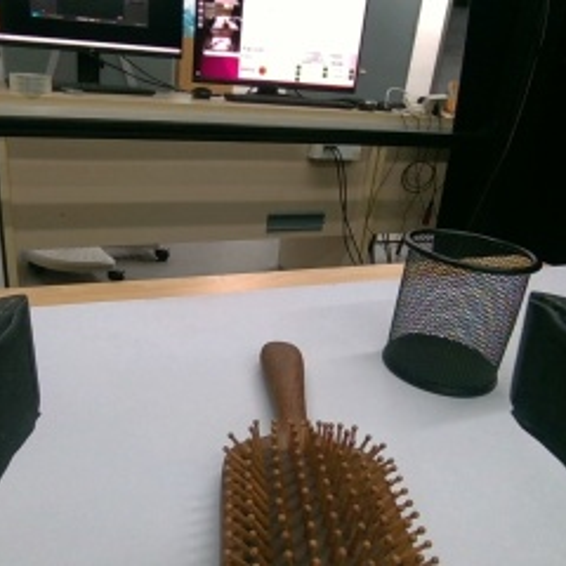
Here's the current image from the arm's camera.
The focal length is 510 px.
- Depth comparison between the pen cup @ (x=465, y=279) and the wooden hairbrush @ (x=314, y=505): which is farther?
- The pen cup is more distant.
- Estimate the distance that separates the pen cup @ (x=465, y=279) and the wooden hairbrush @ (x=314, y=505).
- roughly 19.1 cm
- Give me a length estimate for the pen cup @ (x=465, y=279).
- My estimate is 12.5 cm.
